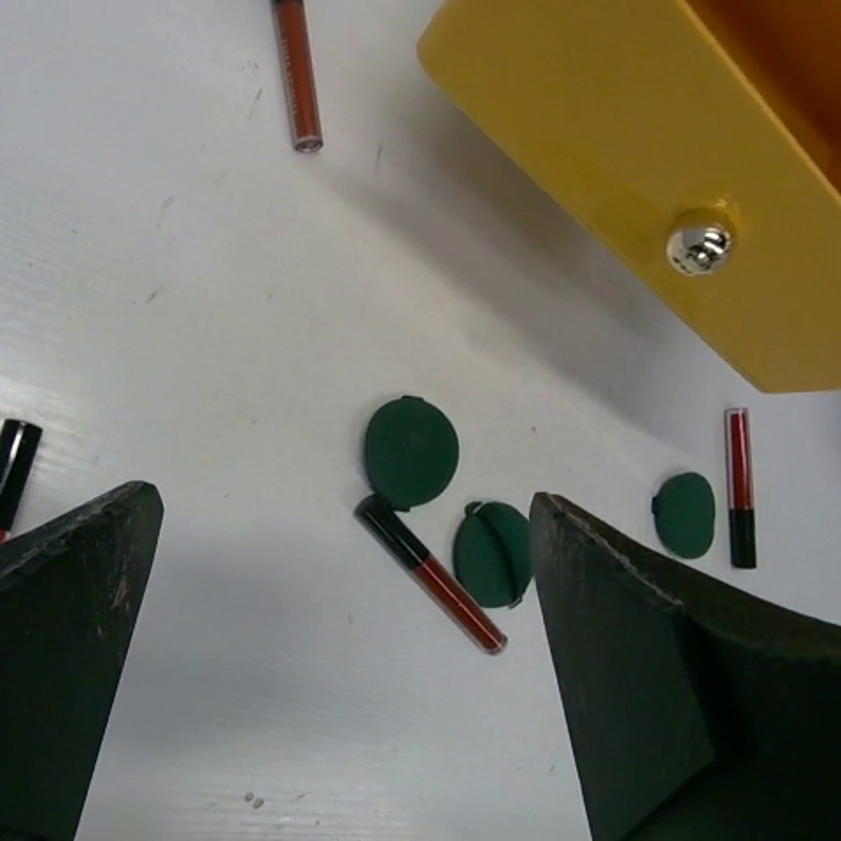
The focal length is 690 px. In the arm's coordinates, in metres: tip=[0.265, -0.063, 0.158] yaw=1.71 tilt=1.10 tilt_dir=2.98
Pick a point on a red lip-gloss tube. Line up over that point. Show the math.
Red lip-gloss tube: pixel (374, 512)
Where the gripper would land: (169, 511)
Gap right in the image ≈ 0.089 m
Gap up in the image ≈ 0.001 m
Image right, in the arm's axes = (cos(yaw), sin(yaw)) = (cos(1.71), sin(1.71)) = (-0.139, 0.990)
Image up, in the arm's axes = (-sin(yaw), cos(yaw)) = (-0.990, -0.139)
Move = gap right * image right + gap up * image up = 0.089 * (-0.139, 0.990) + 0.001 * (-0.990, -0.139) = (-0.013, 0.088) m
Target = tip + move = (0.265, -0.063) + (-0.013, 0.088) = (0.252, 0.025) m
Distance to move = sqrt((-0.013)^2 + 0.088^2) = 0.089 m
Lined up already (within 0.02 m)? 0.089 >= 0.02, so no
